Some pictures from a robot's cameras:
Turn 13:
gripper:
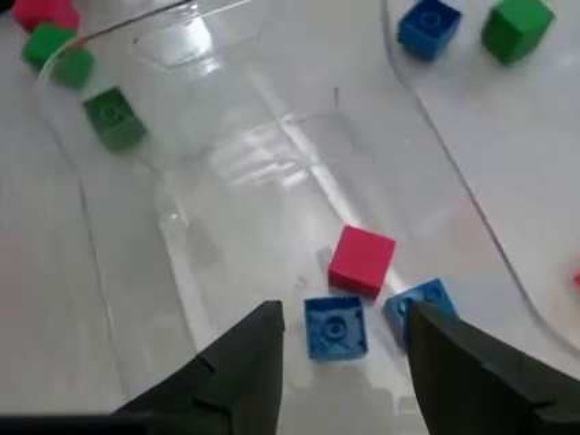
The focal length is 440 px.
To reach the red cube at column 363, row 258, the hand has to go right.
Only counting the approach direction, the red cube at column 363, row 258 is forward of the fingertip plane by 12.9 centimeters.
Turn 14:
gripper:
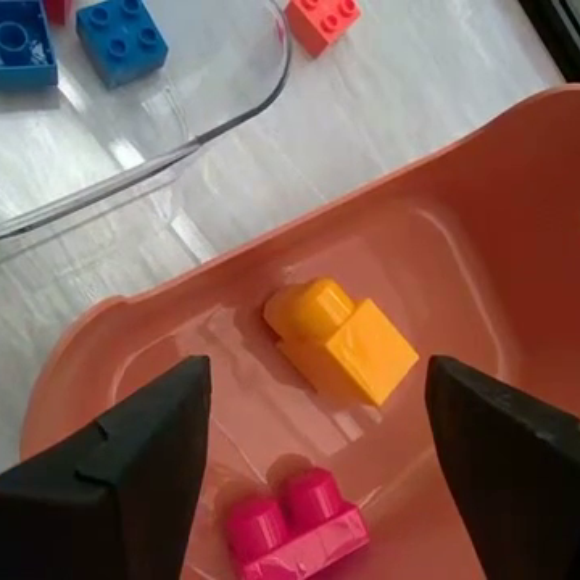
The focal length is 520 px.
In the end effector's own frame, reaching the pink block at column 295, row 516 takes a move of 0.3 centimeters to the left, 15.0 centimeters down and 11.8 centimeters forward.
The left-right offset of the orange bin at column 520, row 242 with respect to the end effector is 12.9 centimeters to the right.
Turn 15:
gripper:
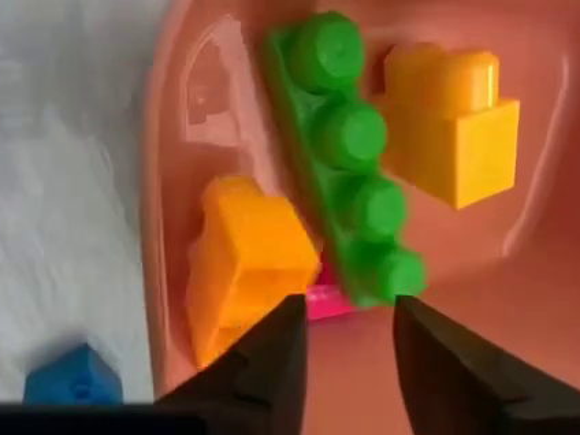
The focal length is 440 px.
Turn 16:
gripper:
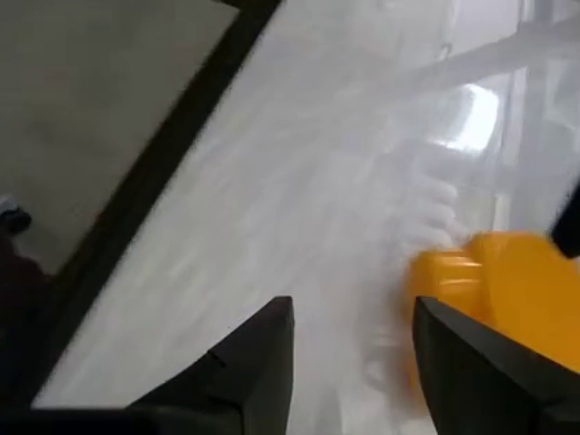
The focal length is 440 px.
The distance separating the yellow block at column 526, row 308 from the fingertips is 6.6 centimeters.
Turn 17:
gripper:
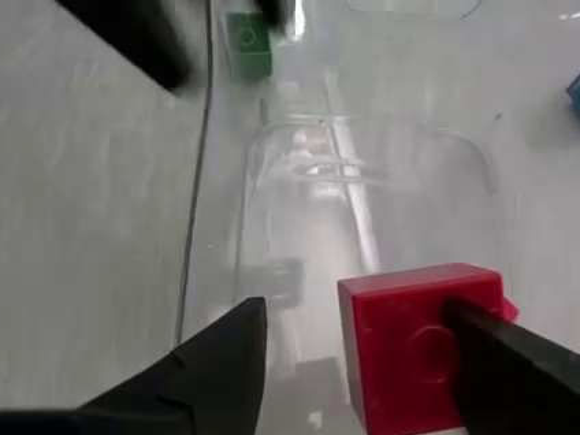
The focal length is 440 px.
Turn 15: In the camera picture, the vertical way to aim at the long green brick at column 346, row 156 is up.
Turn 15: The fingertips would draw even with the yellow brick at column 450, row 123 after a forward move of 8.2 centimeters.
